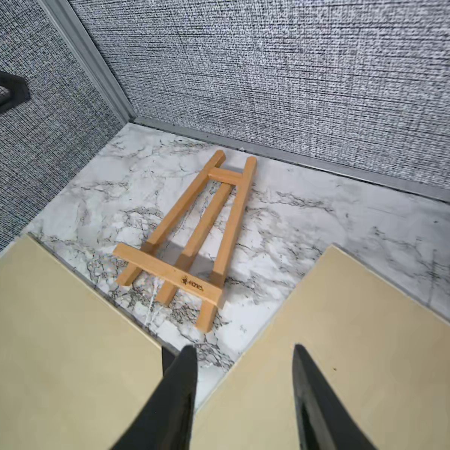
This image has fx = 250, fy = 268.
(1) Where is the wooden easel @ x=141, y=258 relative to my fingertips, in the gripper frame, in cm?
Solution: In the end effector's frame, the offset from the fingertips to the wooden easel @ x=141, y=258 is 15.7 cm left, 13.3 cm down and 25.2 cm forward.
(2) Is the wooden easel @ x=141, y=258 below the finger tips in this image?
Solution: No.
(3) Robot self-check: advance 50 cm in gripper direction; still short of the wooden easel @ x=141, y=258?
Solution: no
